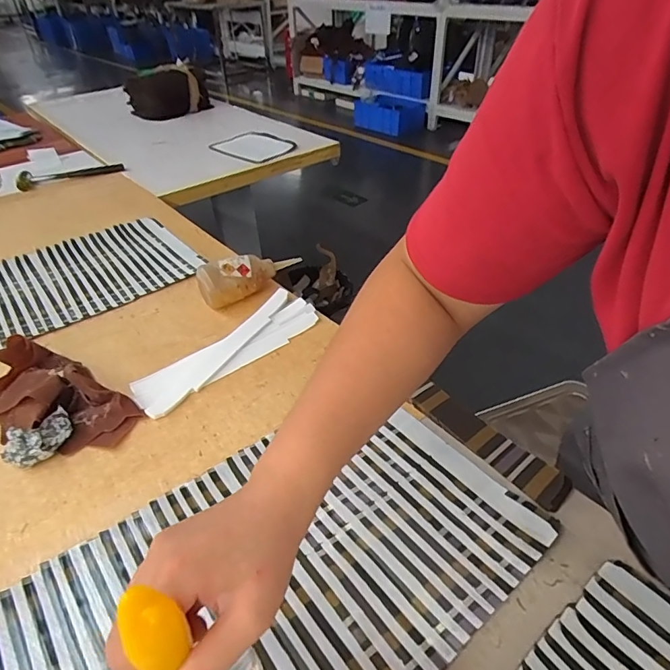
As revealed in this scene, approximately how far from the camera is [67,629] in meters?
0.370

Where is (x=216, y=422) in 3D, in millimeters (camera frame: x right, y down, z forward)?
(-136, 101, 533)

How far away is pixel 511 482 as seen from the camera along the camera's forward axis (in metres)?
0.450

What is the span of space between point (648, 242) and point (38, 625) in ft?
1.606

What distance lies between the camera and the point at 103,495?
465mm

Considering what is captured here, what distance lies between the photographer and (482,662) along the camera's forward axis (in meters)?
0.347

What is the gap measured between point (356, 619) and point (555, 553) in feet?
0.590

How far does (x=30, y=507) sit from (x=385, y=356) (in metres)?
0.390

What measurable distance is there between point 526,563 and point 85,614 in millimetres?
366

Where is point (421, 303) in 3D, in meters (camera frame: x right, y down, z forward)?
(0.060, -0.022, 0.324)

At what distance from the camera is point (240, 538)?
0.787ft

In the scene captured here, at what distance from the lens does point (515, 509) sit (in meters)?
0.433

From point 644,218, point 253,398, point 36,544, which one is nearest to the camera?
point 644,218

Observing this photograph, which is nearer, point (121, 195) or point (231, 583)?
point (231, 583)

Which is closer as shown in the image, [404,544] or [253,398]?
[404,544]

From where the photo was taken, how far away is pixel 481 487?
0.455 m

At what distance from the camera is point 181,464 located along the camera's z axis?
0.493 meters

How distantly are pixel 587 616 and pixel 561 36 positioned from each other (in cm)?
39.6

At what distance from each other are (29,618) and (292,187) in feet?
8.766

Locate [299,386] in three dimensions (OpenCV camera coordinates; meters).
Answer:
(-0.044, 0.064, 0.574)

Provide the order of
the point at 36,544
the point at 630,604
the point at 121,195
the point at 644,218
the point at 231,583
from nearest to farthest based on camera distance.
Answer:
the point at 644,218, the point at 231,583, the point at 630,604, the point at 36,544, the point at 121,195

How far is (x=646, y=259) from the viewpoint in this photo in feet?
0.656

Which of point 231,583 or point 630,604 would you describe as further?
point 630,604
